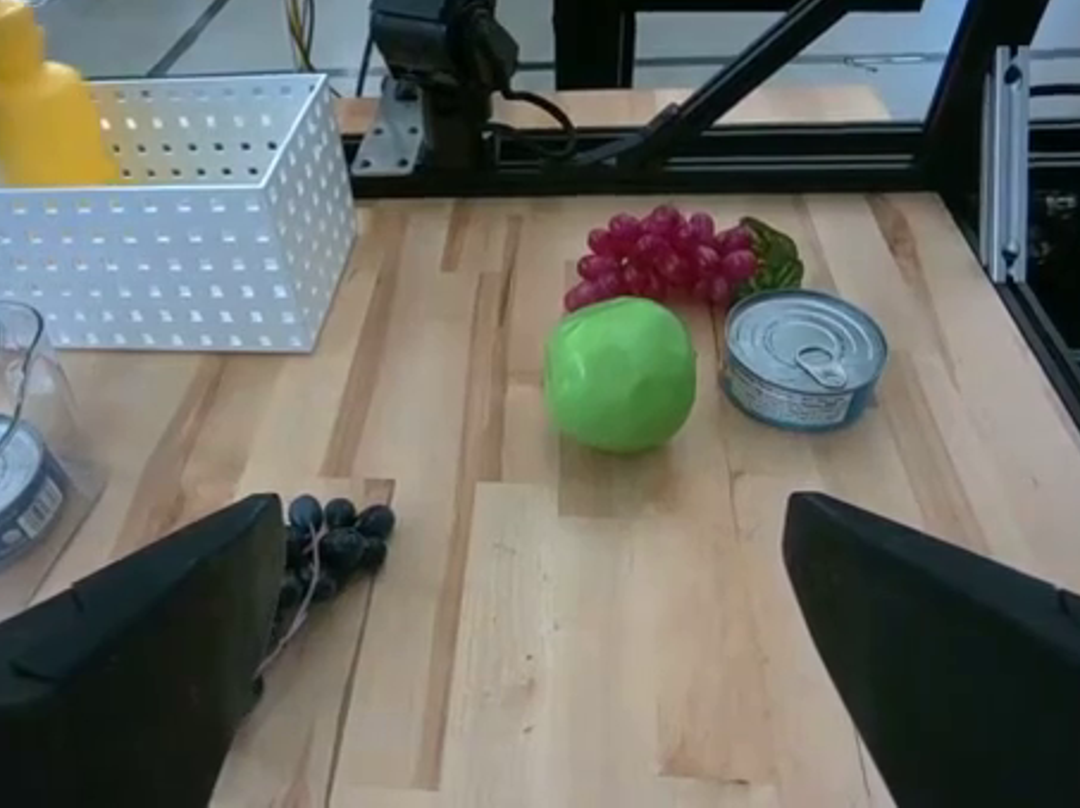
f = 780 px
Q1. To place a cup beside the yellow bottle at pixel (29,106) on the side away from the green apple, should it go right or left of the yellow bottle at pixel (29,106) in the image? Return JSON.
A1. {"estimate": "left"}

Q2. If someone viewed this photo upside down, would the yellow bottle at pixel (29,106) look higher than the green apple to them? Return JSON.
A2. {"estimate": "no"}

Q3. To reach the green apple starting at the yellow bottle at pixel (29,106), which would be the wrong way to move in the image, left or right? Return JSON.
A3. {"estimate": "left"}

